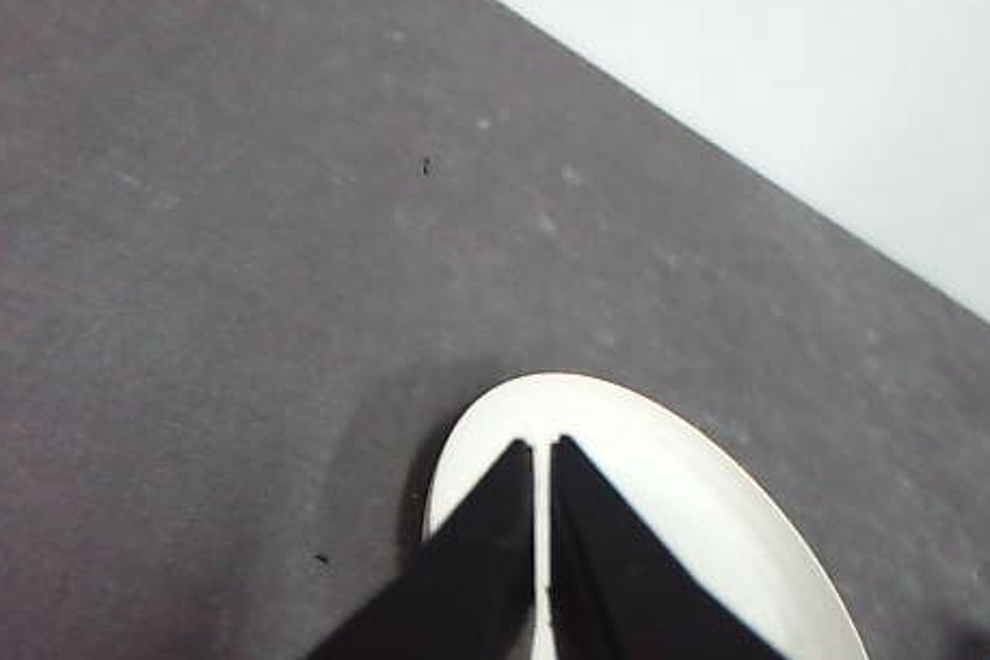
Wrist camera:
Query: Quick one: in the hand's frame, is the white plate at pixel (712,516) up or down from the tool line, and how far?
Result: down: 193 millimetres
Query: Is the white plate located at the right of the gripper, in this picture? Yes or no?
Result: yes
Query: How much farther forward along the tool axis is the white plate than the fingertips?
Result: about 250 millimetres
